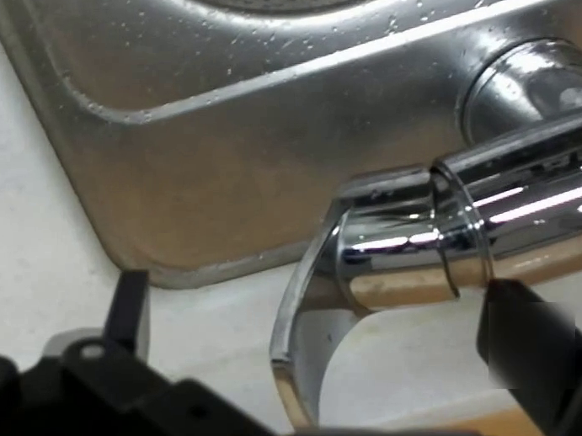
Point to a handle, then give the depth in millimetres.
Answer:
(x=304, y=335), 197 mm
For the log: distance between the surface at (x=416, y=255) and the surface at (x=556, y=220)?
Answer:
41 mm.
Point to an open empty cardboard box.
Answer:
I can't find the open empty cardboard box in this picture.
